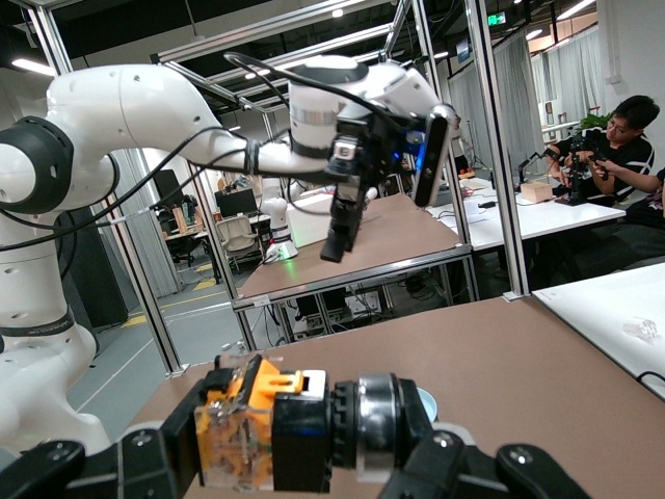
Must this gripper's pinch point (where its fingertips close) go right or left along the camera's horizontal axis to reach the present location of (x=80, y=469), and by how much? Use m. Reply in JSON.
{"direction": "left", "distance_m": 0.055}

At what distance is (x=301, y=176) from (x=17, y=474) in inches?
18.28

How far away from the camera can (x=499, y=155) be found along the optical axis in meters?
1.150

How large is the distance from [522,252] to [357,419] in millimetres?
1234

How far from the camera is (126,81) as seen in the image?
48.5 cm

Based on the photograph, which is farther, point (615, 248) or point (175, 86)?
point (615, 248)

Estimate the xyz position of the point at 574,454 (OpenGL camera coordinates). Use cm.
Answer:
(38.8, -33.1, -64.6)

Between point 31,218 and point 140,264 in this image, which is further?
point 140,264

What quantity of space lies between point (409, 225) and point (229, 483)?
100.32 inches

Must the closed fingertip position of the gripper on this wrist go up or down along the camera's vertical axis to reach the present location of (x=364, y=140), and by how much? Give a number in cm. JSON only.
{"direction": "up", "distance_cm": 19.0}

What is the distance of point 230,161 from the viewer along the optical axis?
533 millimetres

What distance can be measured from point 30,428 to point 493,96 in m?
1.228

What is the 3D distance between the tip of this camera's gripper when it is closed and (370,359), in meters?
0.970

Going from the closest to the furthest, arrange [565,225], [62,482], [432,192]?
[62,482] → [432,192] → [565,225]

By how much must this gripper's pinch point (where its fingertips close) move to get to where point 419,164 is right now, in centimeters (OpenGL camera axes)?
(10.7, 15.8, -29.5)

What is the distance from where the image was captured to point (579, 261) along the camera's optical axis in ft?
6.659

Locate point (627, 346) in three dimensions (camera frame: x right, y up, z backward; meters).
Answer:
(0.644, -0.211, -0.878)

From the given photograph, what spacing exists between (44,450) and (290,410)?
0.067 meters

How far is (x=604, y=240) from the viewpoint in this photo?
204.6cm

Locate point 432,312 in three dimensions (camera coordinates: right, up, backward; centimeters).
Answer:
(31.3, -19.6, -128.7)

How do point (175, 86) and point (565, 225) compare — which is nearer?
point (175, 86)

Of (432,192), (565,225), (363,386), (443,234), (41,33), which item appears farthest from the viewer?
(443,234)

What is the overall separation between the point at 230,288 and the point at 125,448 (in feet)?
6.652

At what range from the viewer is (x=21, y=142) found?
459 mm

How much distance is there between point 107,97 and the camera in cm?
48.4

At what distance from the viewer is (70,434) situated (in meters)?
0.618

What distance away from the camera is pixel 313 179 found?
21.05 inches
